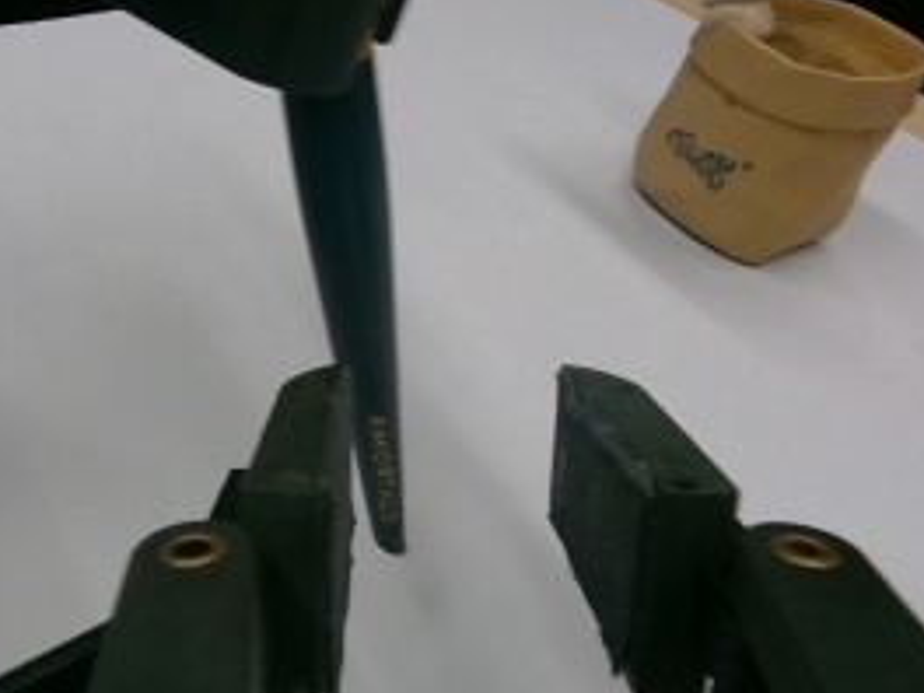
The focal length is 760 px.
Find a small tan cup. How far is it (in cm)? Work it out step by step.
Pixel: (775, 117)
Endpoints: (684, 65), (861, 172)
Size in pixels = √((861 - 684)² + (172 - 65)²) = 207 px
Actual size ≈ 7.3 cm
Depth = focal length × actual size / size in pixels = 760 × 7.3 / 207 = 26.8 cm
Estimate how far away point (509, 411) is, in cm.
23.5
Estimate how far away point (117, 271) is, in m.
0.270
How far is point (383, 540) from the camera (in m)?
0.155
